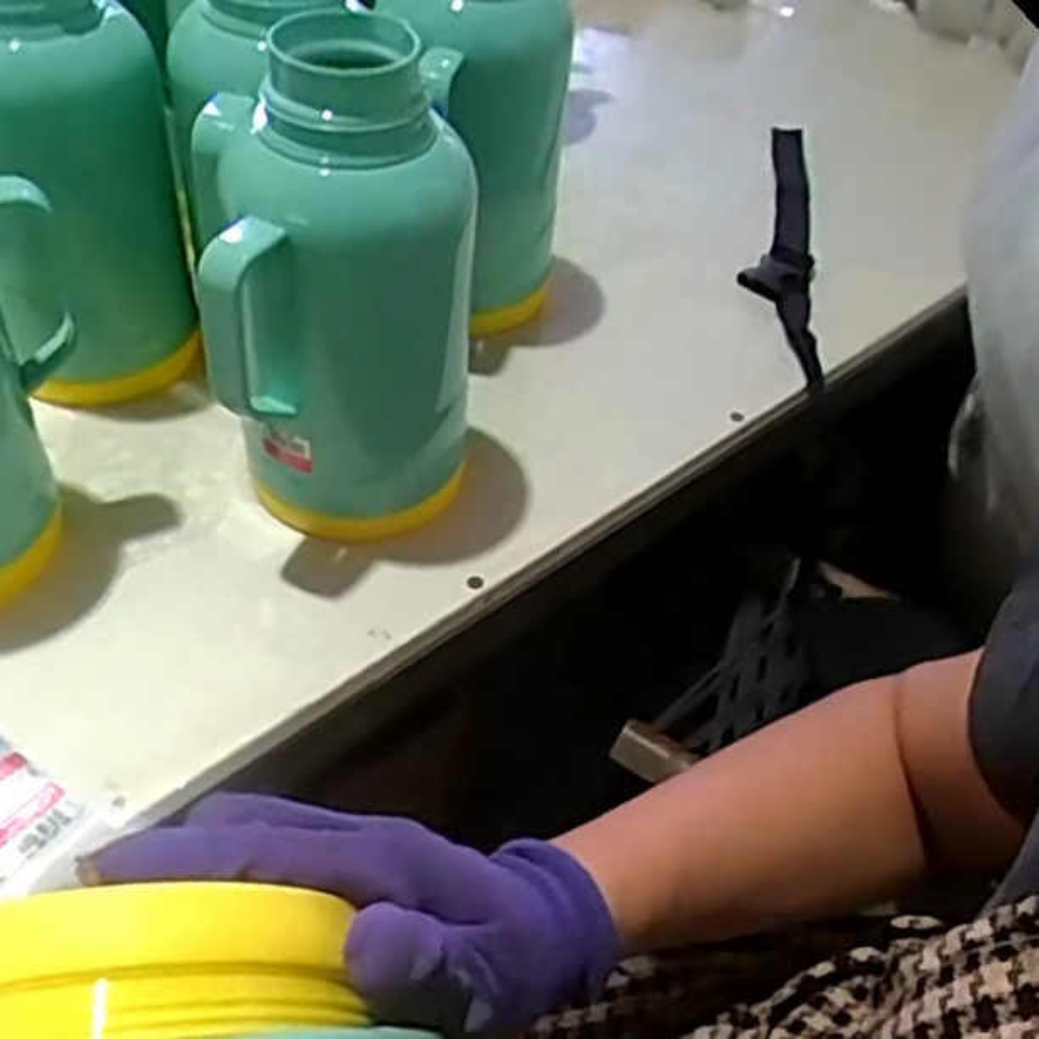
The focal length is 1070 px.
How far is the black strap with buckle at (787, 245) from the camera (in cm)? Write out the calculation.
Endpoints: (791, 128), (809, 395)
Physical size ≈ 22.6 cm
Size in pixels = √((809 - 791)² + (395 - 128)²) = 268 px
Depth = focal length × physical size / size in pixels = 1070 × 22.6 / 268 = 90.2 cm
